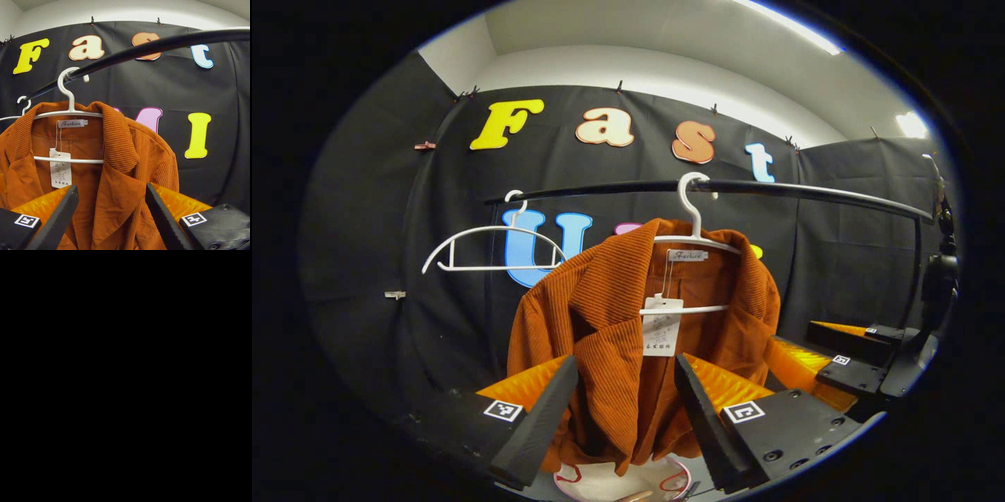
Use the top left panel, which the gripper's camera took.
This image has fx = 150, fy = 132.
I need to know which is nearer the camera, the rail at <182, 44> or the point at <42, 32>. rail at <182, 44>
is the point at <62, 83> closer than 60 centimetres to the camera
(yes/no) Yes
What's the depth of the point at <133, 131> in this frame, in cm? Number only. 27.2
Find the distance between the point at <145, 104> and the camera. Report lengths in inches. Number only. 32.8
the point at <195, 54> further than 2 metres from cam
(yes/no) No
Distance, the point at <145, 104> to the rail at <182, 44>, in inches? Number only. 27.8
